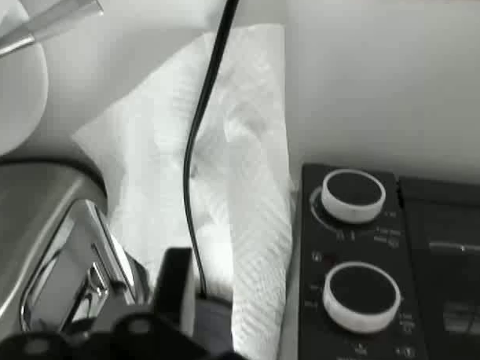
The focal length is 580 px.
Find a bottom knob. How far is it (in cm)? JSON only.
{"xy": [353, 196], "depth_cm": 38.2}
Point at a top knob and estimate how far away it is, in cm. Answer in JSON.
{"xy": [361, 298], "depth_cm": 31.6}
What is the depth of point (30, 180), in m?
0.439
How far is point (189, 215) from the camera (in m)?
0.488
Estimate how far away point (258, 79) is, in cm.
39.0
